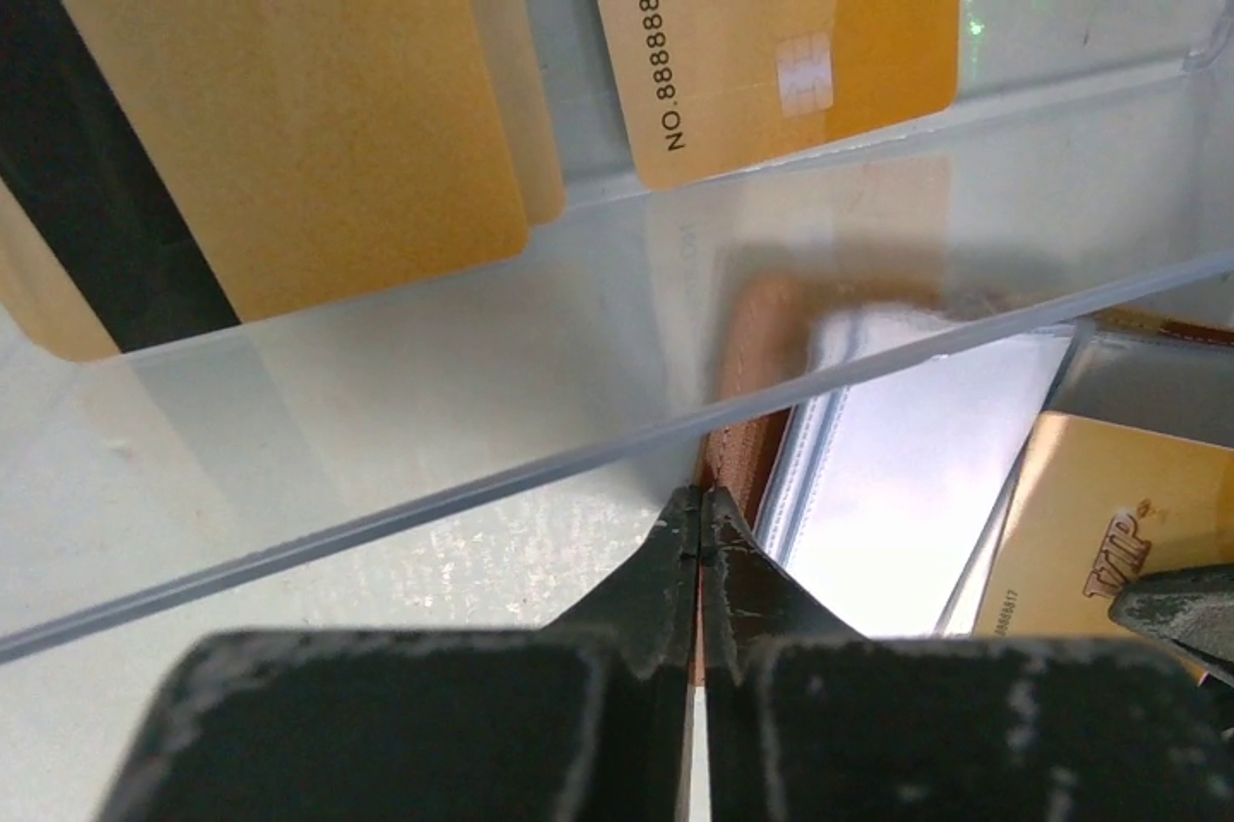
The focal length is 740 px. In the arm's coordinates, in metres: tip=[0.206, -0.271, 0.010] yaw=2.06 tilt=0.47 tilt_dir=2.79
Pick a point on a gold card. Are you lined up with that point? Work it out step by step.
Gold card: at (756, 77)
Where the gripper would land: (697, 499)
Error right in the image ≈ 0.007 m
Error up in the image ≈ 0.080 m
Image right, in the arm's axes = (cos(yaw), sin(yaw)) = (cos(2.06), sin(2.06)) = (-0.470, 0.883)
Image up, in the arm's axes = (-sin(yaw), cos(yaw)) = (-0.883, -0.470)
Move = error right × image right + error up × image up = 0.007 × (-0.470, 0.883) + 0.080 × (-0.883, -0.470) = (-0.074, -0.031) m
Target = tip + move = (0.206, -0.271) + (-0.074, -0.031) = (0.132, -0.302) m
Length of the move = √((-0.074)² + (-0.031)²) = 0.080 m
Lined up (within 0.02 m)? 0.080 ≥ 0.02, so no
